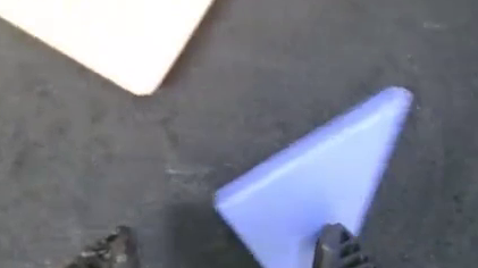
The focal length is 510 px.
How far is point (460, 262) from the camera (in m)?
0.14
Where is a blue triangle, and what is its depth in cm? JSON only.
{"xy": [323, 181], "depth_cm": 12.2}
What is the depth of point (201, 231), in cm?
13.3
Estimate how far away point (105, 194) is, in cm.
12.9
